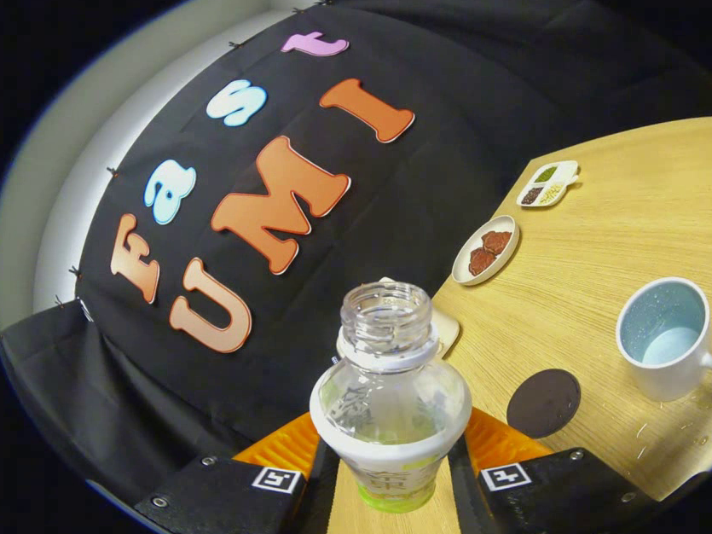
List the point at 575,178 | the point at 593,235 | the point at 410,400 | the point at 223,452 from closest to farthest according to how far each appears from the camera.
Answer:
the point at 410,400 < the point at 593,235 < the point at 575,178 < the point at 223,452

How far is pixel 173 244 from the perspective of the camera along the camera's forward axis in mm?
689

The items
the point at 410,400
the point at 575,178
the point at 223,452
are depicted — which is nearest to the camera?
the point at 410,400

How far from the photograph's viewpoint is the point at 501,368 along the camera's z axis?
11.22 inches

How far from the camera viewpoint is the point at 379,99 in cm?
66.0

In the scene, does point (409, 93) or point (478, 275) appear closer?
point (478, 275)

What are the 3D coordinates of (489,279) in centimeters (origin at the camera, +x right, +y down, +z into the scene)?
(24.0, 2.3, 46.2)

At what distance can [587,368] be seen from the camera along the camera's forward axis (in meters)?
0.18

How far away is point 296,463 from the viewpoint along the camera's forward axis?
7.7 centimetres

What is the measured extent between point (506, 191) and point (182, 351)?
3.621 feet

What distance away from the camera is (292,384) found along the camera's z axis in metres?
0.71

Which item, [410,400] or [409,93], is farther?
[409,93]

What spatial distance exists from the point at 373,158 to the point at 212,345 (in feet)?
2.42

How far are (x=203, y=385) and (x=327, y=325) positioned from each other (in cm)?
48.5

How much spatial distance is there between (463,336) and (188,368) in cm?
80.4

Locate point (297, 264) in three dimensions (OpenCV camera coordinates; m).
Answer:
(-0.148, -0.007, 0.690)

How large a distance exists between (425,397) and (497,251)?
0.48 meters

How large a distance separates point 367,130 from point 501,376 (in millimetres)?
709

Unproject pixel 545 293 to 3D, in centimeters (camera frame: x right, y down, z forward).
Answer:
(25.1, 3.7, 31.0)

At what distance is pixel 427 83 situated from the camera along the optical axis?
0.65 meters

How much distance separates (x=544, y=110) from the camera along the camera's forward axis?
641 millimetres

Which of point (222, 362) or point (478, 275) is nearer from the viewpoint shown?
point (478, 275)

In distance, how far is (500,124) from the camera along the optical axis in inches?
26.00
